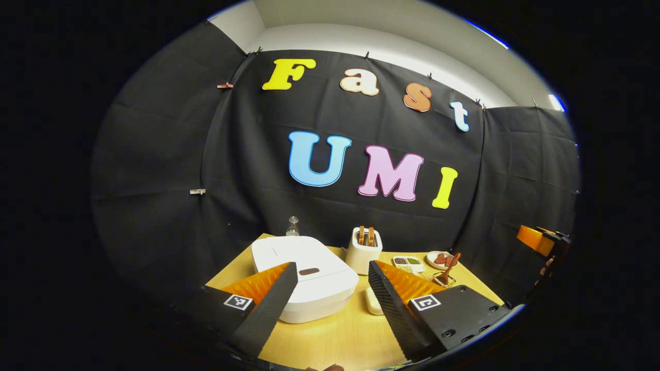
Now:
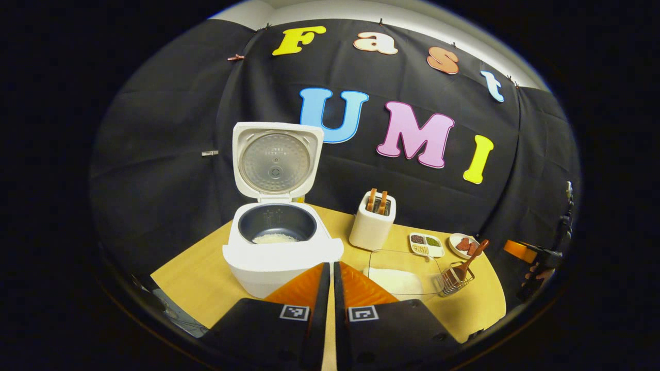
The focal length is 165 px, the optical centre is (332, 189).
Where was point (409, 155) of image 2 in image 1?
[386, 193]
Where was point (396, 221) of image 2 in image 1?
[382, 250]
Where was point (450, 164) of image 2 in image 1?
[420, 195]
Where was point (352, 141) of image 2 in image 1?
[336, 184]
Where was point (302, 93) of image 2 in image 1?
[291, 136]
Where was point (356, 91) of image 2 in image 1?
[340, 136]
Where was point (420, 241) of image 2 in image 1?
[403, 262]
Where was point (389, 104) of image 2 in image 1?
[368, 148]
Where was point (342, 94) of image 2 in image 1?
[328, 139]
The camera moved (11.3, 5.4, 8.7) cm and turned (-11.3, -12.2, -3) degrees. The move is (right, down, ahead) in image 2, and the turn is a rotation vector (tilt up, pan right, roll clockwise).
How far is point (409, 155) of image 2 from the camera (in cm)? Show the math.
Same point in image 1: (386, 193)
Lens distortion: too large to triangulate
Depth ~ 66.4 cm
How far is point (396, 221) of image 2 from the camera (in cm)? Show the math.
Same point in image 1: (382, 250)
Lens distortion: too large to triangulate
Depth ~ 77.2 cm
